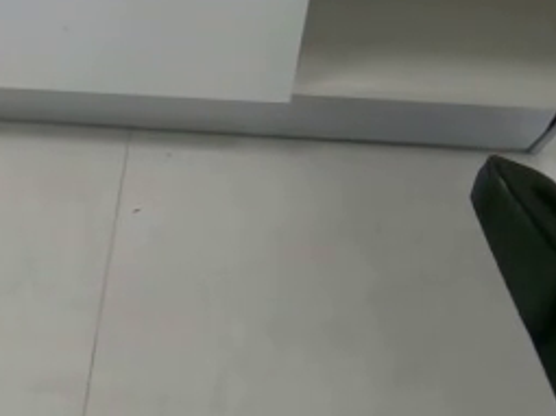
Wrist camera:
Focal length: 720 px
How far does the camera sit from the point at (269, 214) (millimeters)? 888
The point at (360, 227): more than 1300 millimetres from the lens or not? Nope.
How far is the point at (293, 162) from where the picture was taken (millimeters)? 952
